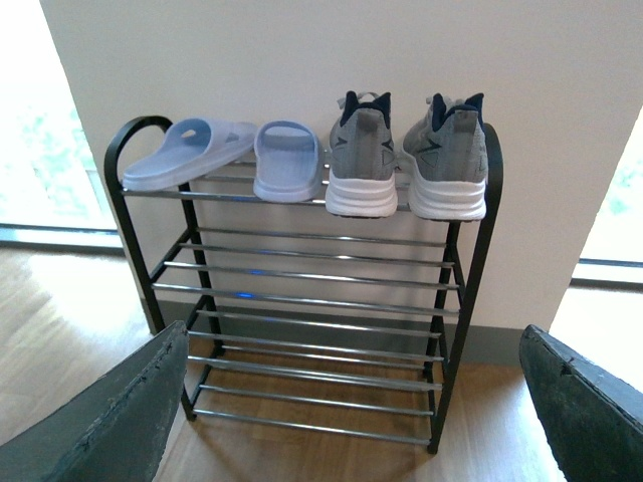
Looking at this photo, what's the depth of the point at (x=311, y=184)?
About 0.499 m from the camera.

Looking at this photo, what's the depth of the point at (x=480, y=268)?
About 0.486 m from the camera.

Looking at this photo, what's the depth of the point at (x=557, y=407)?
About 0.084 m from the camera.

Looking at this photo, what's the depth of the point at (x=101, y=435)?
About 0.065 m from the camera.

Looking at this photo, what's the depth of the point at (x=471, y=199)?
About 0.410 m from the camera.

